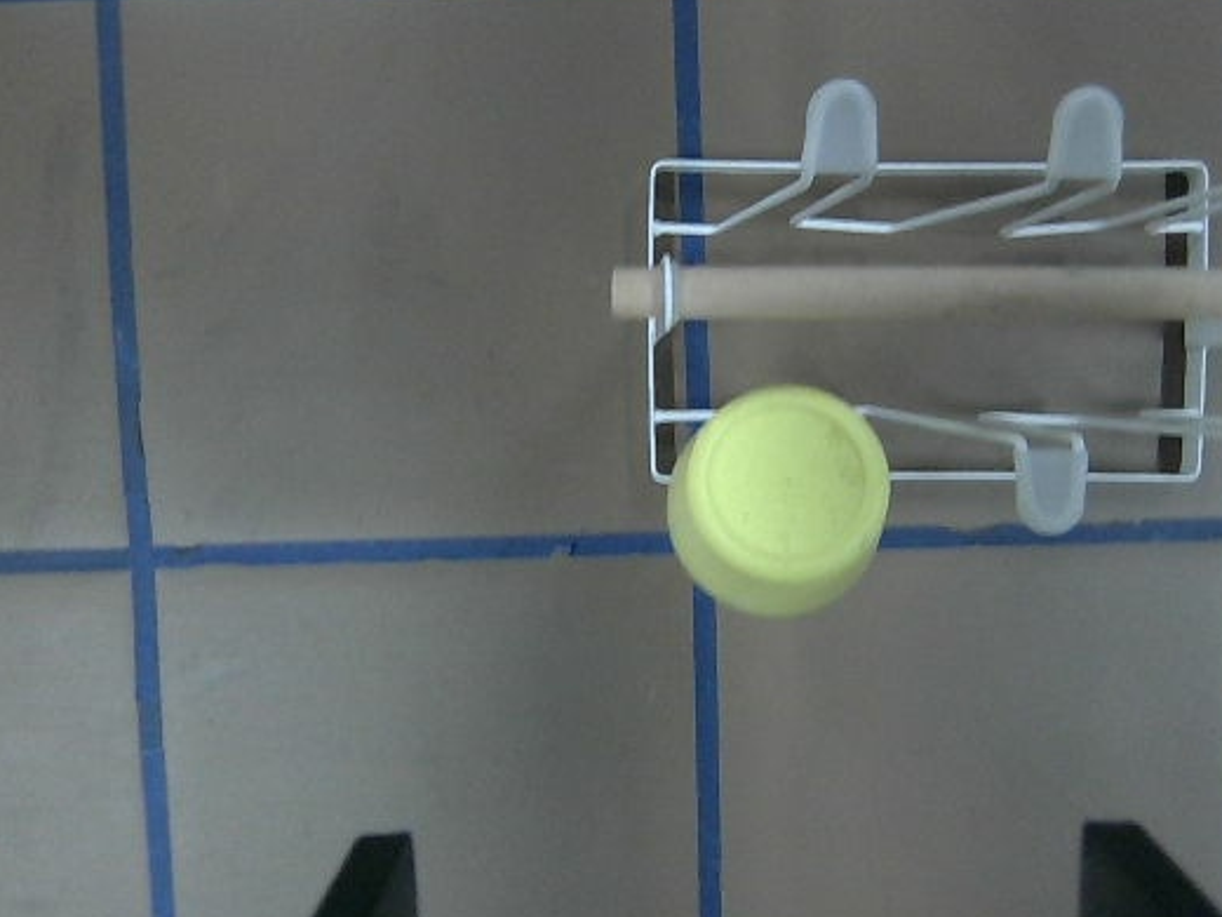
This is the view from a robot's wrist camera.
- the yellow IKEA cup breadth (centimetres): 6.0
- depth at the yellow IKEA cup (centimetres): 30.5
- the wooden dowel near [710, 292]–the yellow IKEA cup near [779, 499] distance (centimetres): 6.2
